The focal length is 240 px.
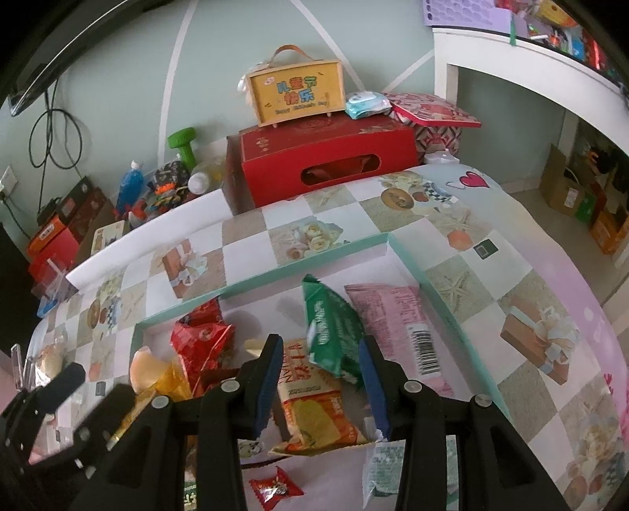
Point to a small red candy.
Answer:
[275, 489]

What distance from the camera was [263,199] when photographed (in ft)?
1.288

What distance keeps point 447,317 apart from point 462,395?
0.218 feet

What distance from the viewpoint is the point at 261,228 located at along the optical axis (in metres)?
0.300

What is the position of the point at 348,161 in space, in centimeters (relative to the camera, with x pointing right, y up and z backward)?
(5.5, 20.9, -40.1)

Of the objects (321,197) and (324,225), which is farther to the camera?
(321,197)

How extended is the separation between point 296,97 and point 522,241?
0.495m

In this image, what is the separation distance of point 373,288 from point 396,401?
0.412 ft

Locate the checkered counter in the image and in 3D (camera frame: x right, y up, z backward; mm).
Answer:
[244, 256], at (-88, 25, -277)

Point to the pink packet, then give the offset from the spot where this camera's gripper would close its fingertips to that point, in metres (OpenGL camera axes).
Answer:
(397, 318), offset (0.055, 0.007, -0.036)

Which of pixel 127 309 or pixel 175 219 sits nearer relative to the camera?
pixel 127 309

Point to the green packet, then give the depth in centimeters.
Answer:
(334, 334), 14.2 centimeters

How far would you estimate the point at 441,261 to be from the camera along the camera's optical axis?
0.754ft

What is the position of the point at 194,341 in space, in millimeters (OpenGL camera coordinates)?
(-94, -49, -162)

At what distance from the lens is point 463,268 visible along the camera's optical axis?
0.218m

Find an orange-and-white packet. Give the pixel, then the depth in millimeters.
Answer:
(311, 401), 136 millimeters

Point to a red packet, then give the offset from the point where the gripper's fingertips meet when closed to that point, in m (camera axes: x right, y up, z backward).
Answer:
(201, 338), offset (-0.090, -0.010, -0.034)

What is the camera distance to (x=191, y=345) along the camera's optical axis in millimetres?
161

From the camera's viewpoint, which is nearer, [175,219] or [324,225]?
[324,225]

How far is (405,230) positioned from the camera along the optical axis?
10.44 inches

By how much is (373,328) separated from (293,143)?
35.8 cm

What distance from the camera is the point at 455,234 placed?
24.5cm

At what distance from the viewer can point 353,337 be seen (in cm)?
14.9
